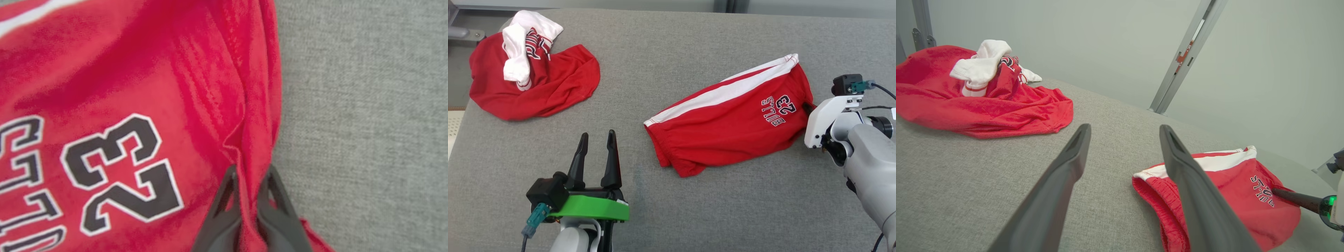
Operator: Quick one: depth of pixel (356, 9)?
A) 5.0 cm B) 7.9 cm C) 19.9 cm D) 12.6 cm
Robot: D) 12.6 cm
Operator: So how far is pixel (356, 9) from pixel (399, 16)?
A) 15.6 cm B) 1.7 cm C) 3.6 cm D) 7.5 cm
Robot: B) 1.7 cm
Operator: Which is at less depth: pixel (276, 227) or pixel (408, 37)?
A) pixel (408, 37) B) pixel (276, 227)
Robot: B) pixel (276, 227)
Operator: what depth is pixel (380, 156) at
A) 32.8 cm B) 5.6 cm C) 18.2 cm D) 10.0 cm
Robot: D) 10.0 cm
